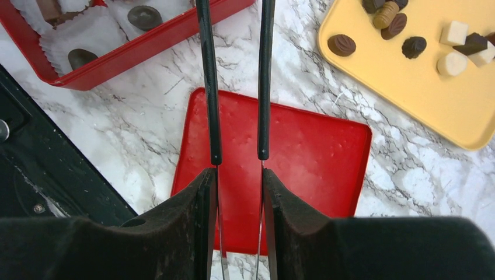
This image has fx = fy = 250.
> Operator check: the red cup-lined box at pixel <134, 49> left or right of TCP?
The answer is left.
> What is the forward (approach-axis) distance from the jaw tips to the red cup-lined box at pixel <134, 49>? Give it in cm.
Something like 15cm.
